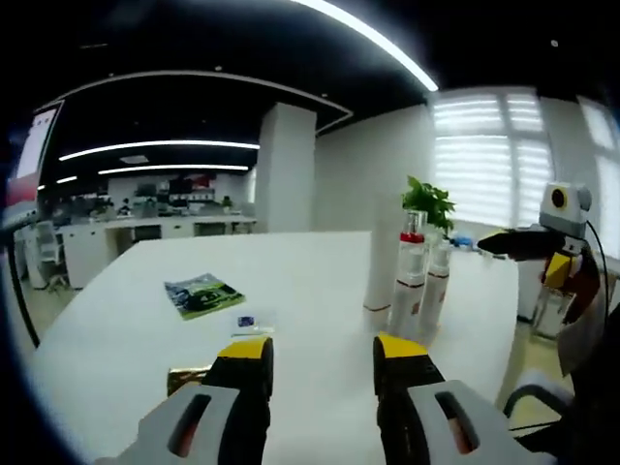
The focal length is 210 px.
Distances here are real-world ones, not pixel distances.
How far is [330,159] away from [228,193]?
2.84 meters

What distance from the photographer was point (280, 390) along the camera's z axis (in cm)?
15.3

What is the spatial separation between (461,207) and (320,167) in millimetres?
2897

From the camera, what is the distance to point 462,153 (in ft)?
6.12

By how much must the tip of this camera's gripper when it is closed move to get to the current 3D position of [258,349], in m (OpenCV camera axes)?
(-0.028, 0.001, -0.035)

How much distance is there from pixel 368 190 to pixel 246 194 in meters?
3.44

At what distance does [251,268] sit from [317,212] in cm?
375.8

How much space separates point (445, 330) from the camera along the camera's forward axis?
249 millimetres

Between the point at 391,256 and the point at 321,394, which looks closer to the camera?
the point at 321,394

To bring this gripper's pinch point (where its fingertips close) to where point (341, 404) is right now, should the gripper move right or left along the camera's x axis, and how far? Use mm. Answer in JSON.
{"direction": "right", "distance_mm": 22}

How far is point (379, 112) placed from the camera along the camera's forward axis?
9.044ft

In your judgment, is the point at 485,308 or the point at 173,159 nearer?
the point at 485,308

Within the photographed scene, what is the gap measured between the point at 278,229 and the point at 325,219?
1.34m

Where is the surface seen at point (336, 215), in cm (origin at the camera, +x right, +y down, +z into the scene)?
(30.9, -54.4, 373.7)

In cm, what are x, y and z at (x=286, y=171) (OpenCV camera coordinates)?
(-48.6, -106.1, 282.1)

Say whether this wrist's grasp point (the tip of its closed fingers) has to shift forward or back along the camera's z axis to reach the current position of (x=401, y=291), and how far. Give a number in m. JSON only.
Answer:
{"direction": "forward", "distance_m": 0.094}

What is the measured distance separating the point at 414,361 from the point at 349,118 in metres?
3.97

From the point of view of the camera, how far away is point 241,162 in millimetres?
4919

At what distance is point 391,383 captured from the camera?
0.219 feet

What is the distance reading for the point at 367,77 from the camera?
6.756 ft

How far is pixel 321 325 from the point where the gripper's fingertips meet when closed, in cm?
16.5

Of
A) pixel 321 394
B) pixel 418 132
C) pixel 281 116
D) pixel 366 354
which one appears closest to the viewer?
pixel 321 394

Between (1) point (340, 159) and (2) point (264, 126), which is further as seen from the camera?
(1) point (340, 159)

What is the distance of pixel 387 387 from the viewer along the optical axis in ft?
0.22

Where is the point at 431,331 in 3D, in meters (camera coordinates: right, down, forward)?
(0.164, 0.127, 0.251)

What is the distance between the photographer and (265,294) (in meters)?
0.36

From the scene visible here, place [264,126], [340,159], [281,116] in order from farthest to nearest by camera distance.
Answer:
[340,159]
[264,126]
[281,116]
